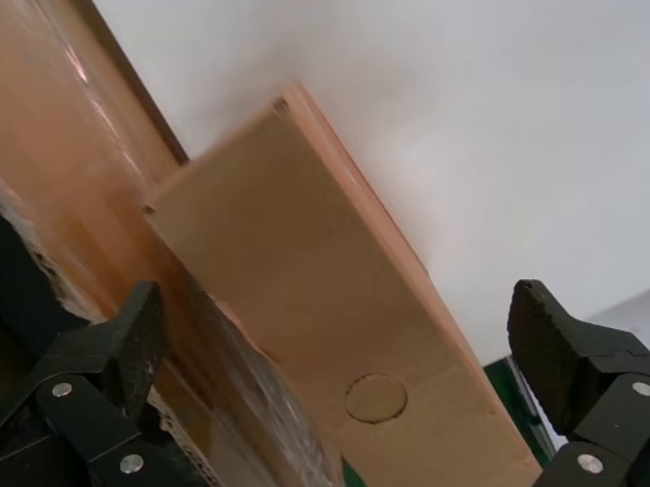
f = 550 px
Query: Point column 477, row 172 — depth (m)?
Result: Roughly 0.356 meters from the viewpoint.
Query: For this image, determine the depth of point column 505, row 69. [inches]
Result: The camera is 12.8 inches from point column 505, row 69.
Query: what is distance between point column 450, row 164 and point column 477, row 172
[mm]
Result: The distance is about 19 millimeters.
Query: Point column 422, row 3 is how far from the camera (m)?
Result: Approximately 0.304 meters.
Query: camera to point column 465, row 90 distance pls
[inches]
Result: It's 12.9 inches away.
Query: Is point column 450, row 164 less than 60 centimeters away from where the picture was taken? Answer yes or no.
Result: Yes
